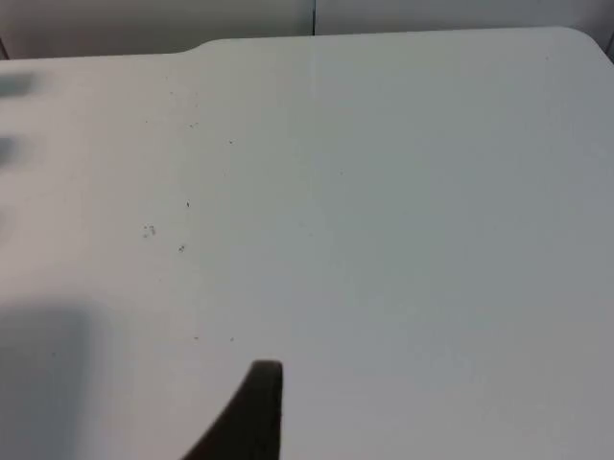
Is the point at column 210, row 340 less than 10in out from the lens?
No.
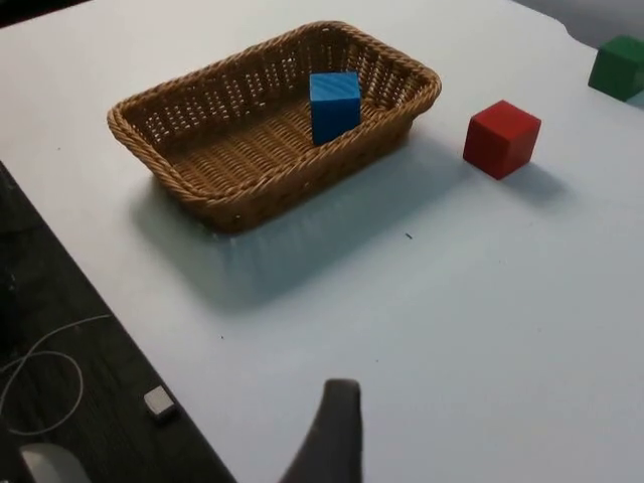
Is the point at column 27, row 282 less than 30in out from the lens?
No.
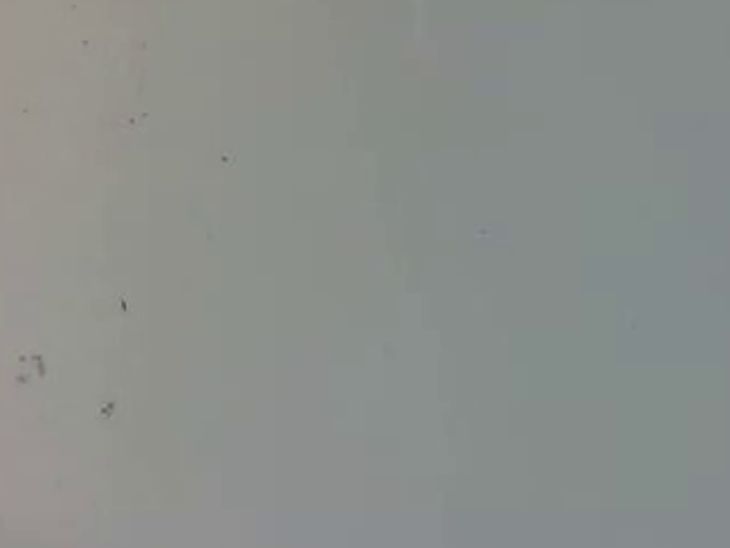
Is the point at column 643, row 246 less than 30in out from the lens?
Yes.
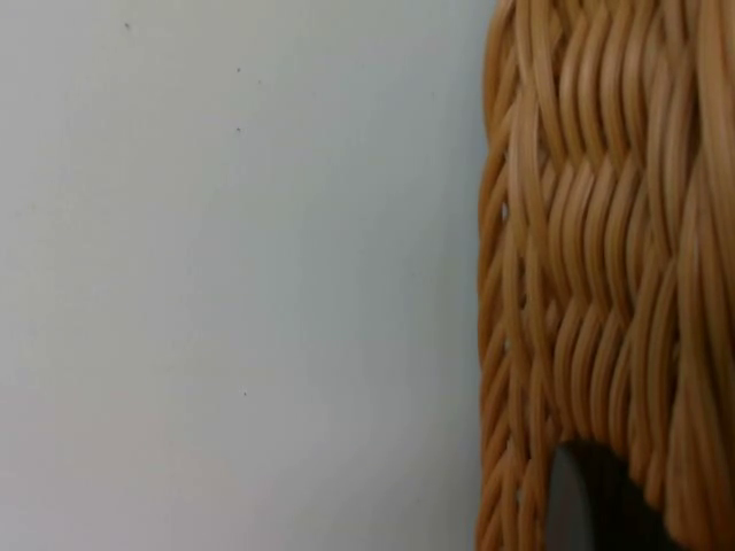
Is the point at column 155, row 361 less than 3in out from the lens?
No.
